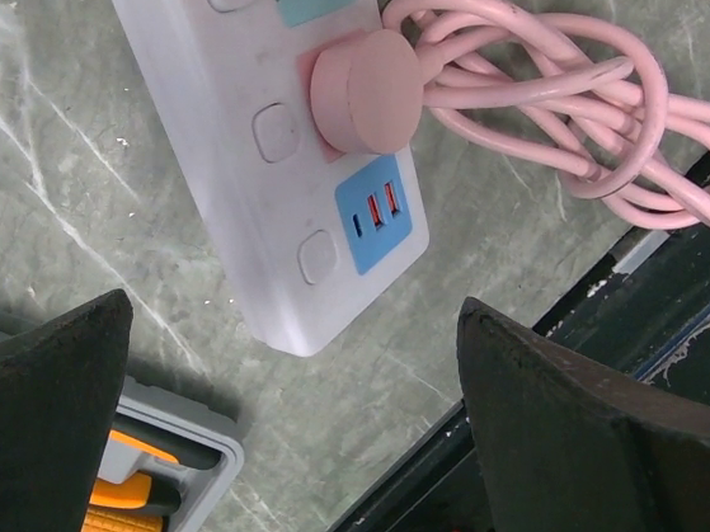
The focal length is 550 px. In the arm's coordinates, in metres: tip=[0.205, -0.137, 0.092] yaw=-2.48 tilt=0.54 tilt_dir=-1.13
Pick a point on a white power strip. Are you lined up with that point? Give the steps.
White power strip: at (224, 73)
Spot straight below the gripper: (288, 278)
Error right in the image ≈ -0.016 m
Error up in the image ≈ 0.059 m
Image right, in the arm's axes = (cos(yaw), sin(yaw)) = (cos(-2.48), sin(-2.48)) = (-0.789, -0.614)
Image up, in the arm's axes = (-sin(yaw), cos(yaw)) = (0.614, -0.789)
Move = error right * image right + error up * image up = -0.016 * (-0.789, -0.614) + 0.059 * (0.614, -0.789) = (0.049, -0.037) m
Goal = tip + move = (0.205, -0.137) + (0.049, -0.037) = (0.254, -0.174) m
Distance to move = sqrt(0.049^2 + (-0.037)^2) = 0.061 m
Lined up (within 0.02 m)? 0.061 >= 0.02, so no
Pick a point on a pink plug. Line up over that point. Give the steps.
Pink plug: at (365, 92)
Spot straight below the gripper: (288, 278)
Error right in the image ≈ 0.023 m
Error up in the image ≈ 0.053 m
Image right, in the arm's axes = (cos(yaw), sin(yaw)) = (cos(-2.48), sin(-2.48)) = (-0.789, -0.614)
Image up, in the arm's axes = (-sin(yaw), cos(yaw)) = (0.614, -0.789)
Move = error right * image right + error up * image up = 0.023 * (-0.789, -0.614) + 0.053 * (0.614, -0.789) = (0.014, -0.056) m
Goal = tip + move = (0.205, -0.137) + (0.014, -0.056) = (0.219, -0.193) m
Distance to move = sqrt(0.014^2 + (-0.056)^2) = 0.058 m
Lined up before moving (within 0.02 m)? 0.058 >= 0.02, so no
